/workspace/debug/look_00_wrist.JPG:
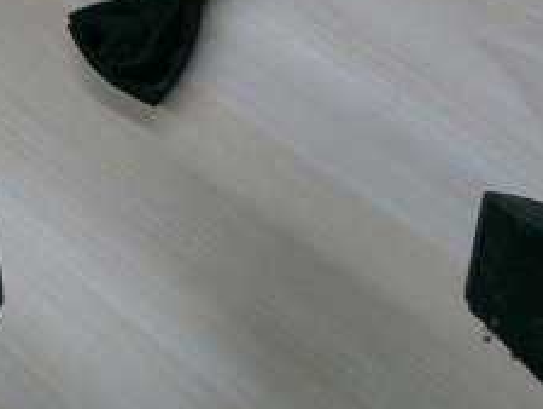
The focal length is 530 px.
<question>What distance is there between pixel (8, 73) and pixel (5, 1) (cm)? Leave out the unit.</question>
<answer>3.2</answer>
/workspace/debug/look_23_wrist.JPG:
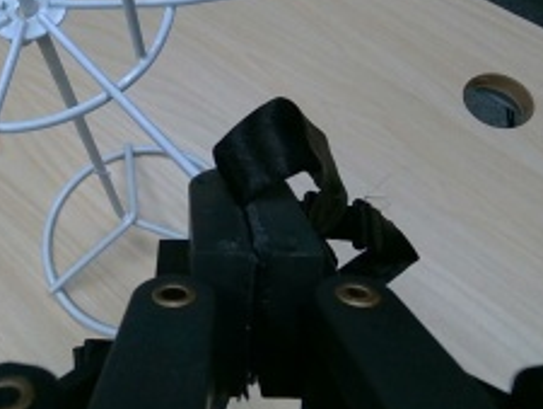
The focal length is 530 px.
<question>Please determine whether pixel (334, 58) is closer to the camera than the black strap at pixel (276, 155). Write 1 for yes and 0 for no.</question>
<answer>0</answer>
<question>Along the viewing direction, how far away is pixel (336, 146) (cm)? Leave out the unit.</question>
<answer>38.7</answer>
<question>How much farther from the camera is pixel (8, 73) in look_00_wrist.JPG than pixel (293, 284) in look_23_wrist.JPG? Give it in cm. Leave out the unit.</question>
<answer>10.9</answer>
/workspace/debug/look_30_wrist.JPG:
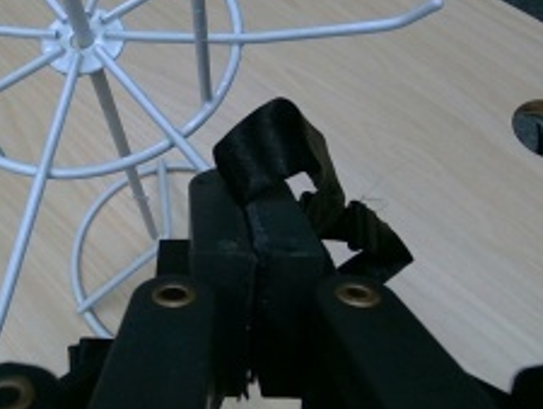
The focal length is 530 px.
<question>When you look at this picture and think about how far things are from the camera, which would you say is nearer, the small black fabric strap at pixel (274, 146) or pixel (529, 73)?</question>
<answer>small black fabric strap at pixel (274, 146)</answer>
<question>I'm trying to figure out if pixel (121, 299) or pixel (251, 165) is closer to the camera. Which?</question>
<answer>pixel (251, 165)</answer>
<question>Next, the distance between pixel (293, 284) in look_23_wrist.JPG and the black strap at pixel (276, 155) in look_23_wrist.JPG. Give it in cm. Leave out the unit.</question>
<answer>2.5</answer>
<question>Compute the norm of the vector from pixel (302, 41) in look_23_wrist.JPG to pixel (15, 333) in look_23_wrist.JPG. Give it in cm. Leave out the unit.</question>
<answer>30.2</answer>
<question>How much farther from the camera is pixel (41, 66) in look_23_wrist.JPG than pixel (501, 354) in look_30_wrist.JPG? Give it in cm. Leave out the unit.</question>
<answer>6.6</answer>
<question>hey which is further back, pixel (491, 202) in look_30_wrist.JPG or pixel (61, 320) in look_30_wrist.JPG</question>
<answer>pixel (491, 202) in look_30_wrist.JPG</answer>
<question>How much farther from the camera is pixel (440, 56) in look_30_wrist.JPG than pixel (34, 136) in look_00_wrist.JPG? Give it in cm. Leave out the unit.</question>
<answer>23.3</answer>
